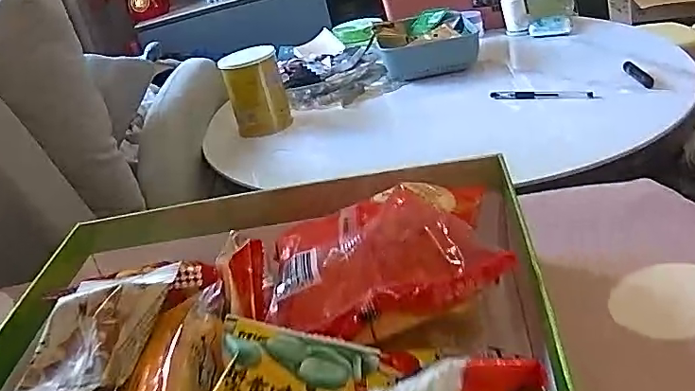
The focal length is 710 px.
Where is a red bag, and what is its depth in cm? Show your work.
Pixel: (386, 265)
Endpoints: (269, 310), (474, 230)
Size in pixels = sqrt((474 - 269)**2 + (310 - 230)**2) = 220 px
True size ~ 9.7 cm
Depth = focal length * true size / size in pixels = 710 * 9.7 / 220 = 31.3 cm
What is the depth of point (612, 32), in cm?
102.4
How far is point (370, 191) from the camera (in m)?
0.401
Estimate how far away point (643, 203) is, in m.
0.405
